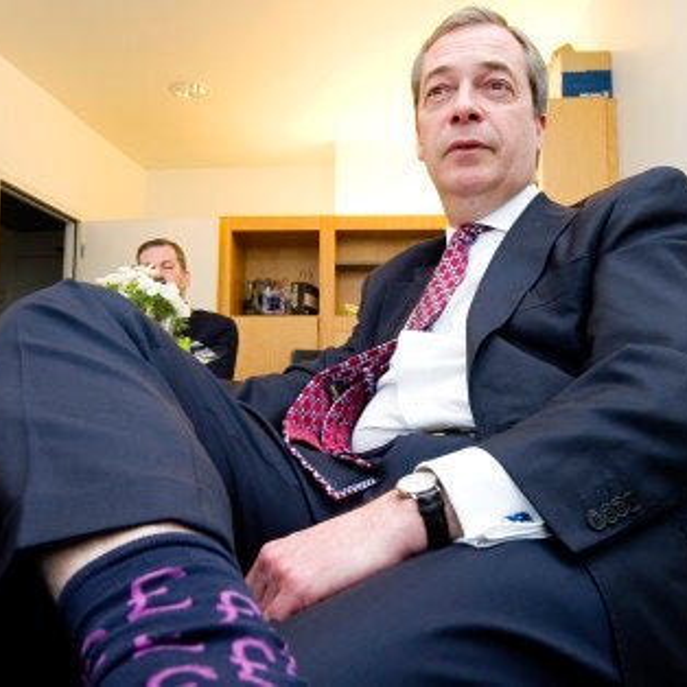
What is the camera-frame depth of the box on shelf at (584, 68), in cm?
329.1
